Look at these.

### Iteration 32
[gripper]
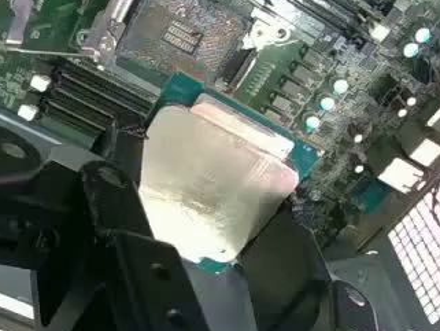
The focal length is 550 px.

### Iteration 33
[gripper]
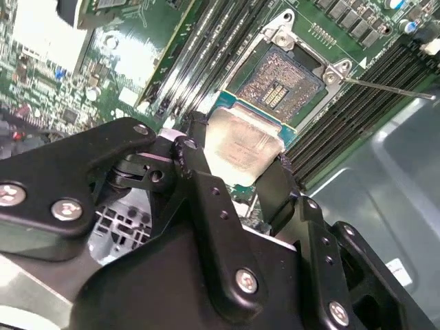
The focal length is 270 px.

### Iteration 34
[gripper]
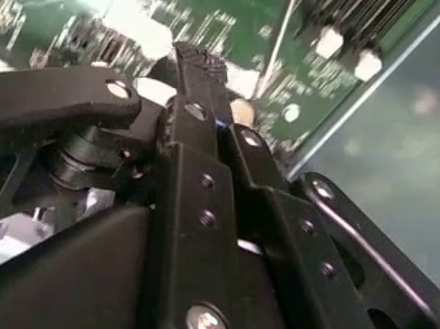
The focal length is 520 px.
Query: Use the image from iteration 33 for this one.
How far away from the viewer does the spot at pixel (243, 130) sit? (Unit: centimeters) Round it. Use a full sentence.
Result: Along the camera's viewing axis, the spot at pixel (243, 130) is 14 cm out.

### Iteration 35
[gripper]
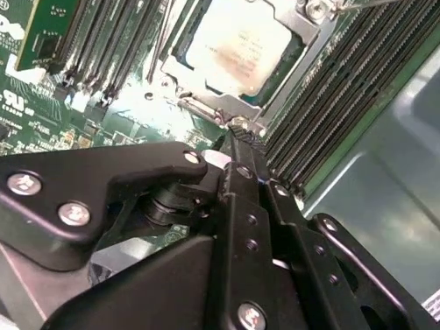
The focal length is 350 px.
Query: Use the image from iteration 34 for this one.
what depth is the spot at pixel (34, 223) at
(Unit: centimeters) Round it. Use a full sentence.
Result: In camera coordinates, the spot at pixel (34, 223) has a depth of 18 cm.
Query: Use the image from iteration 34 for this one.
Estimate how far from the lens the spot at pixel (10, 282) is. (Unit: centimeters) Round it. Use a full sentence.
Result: The spot at pixel (10, 282) has a depth from the camera of 6 cm.
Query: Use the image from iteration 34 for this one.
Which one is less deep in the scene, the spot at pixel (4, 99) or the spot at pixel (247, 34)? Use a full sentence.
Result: The spot at pixel (4, 99) and the spot at pixel (247, 34) differ in depth, and the closer of them is the spot at pixel (4, 99).
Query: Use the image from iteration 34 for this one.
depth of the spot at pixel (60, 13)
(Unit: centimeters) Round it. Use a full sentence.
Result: Relative to the camera, the spot at pixel (60, 13) sits at a depth of 20 cm.
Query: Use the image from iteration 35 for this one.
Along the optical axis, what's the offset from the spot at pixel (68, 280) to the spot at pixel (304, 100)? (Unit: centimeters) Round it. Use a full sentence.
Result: The spot at pixel (304, 100) is more remote from the camera than the spot at pixel (68, 280) by 13 cm.
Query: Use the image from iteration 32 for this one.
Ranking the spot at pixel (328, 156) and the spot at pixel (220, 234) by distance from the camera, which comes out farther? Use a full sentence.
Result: Between the spot at pixel (328, 156) and the spot at pixel (220, 234), the object deeper in the scene is the spot at pixel (328, 156).
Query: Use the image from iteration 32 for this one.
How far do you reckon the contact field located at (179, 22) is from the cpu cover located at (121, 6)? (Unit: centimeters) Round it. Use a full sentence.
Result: The real-world distance between the contact field located at (179, 22) and the cpu cover located at (121, 6) is approximately 3 cm.
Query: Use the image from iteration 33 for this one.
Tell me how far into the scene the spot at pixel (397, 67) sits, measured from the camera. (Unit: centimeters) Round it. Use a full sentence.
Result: The camera depth at the spot at pixel (397, 67) is 19 cm.
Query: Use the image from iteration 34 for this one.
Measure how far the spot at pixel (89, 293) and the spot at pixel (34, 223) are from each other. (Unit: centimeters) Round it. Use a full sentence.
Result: From the spot at pixel (89, 293) to the spot at pixel (34, 223) it is 12 cm.
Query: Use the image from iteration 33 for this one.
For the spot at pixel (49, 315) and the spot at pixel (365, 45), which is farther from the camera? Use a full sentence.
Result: Comparing the spot at pixel (365, 45) and the spot at pixel (49, 315), the more distant object is the spot at pixel (365, 45).
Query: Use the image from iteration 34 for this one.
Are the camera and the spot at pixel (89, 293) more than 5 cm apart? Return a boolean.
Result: True
